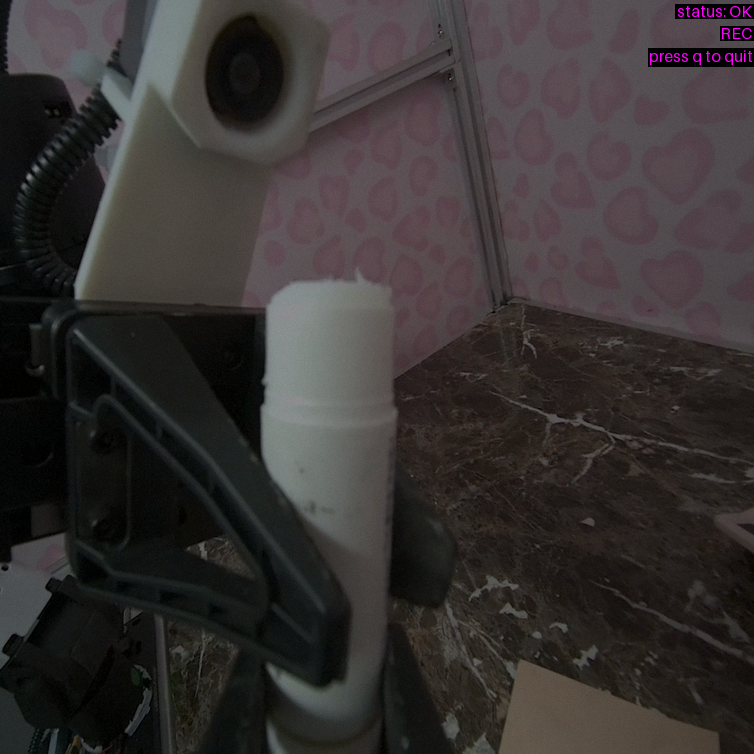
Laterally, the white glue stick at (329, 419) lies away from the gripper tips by 0.1 inches to the right.
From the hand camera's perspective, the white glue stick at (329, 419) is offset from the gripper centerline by 2.0 inches up.
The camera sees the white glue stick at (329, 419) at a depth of 2.6 inches.
